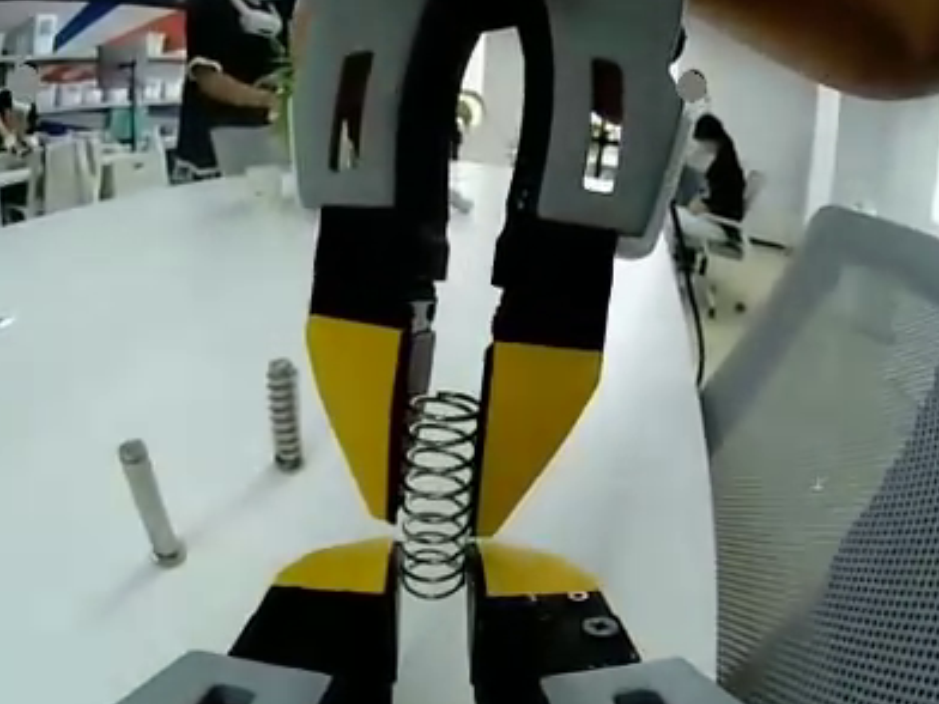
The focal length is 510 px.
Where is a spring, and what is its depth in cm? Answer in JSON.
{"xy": [437, 489], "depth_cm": 10.4}
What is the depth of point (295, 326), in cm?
39.9
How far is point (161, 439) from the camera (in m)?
0.243
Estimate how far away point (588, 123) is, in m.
0.089
